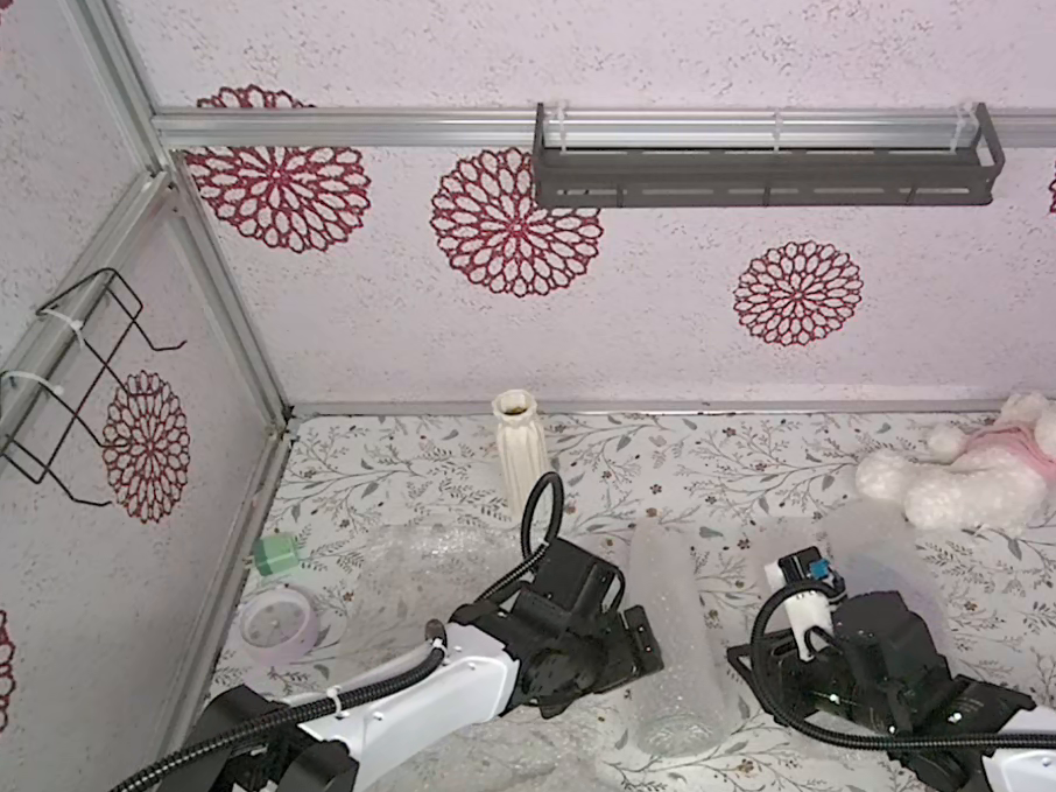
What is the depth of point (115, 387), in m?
0.841
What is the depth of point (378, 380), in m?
1.250
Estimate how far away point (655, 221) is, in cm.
105.9
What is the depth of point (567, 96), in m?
0.932
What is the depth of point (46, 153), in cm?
80.6
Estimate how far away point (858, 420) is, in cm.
123.0
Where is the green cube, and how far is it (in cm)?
(276, 555), 106.5 cm
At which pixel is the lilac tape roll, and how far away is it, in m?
(281, 628), 0.984 m
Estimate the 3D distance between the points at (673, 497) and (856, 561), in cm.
25.5
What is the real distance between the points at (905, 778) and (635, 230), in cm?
70.0
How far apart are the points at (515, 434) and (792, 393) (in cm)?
46.2
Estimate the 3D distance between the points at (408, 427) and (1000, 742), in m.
0.891
